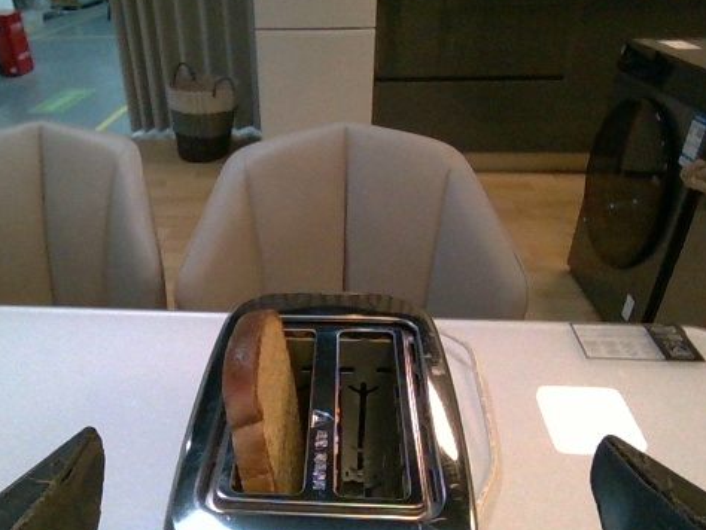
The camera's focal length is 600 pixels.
Input: How far do I shift left or right to line up with the bread?
A. 28 mm to the right B. 28 mm to the left
Output: B. 28 mm to the left
Input: Robot self-check: advance 390 mm in gripper direction; still short of the bread?
A. No B. Yes
Output: A. No
